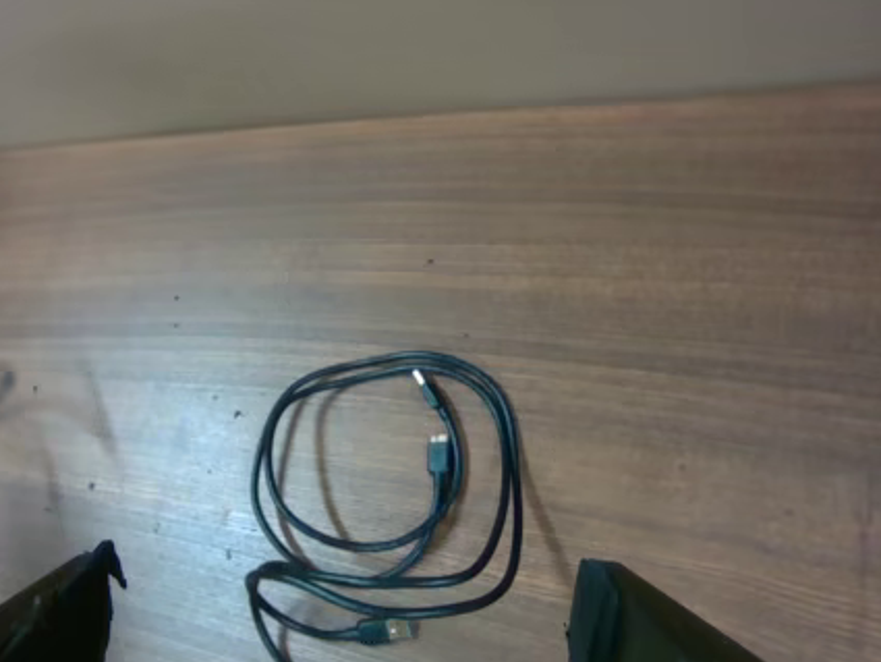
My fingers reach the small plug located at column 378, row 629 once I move 0.6 inches to the right, 10.1 inches down and 9.0 inches forward.
